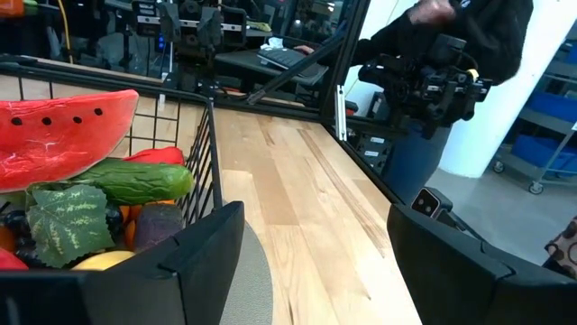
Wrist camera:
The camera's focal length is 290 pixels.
Compute the distance along the gripper's forward axis from the finger tips to the red pepper seen at (169, 154). Report lengths in metres. Round it.
0.23
Along the approach direction, how far must the gripper still advance to reach the green cucumber seen at (137, 183) in metres? Round it.
0.13
Is the green cucumber seen at (137, 183) left or right of the gripper, and by how much in metres? Round it.
left by 0.14
Tell me whether the red pepper seen at (169, 154) is left or right of the end effector.
left
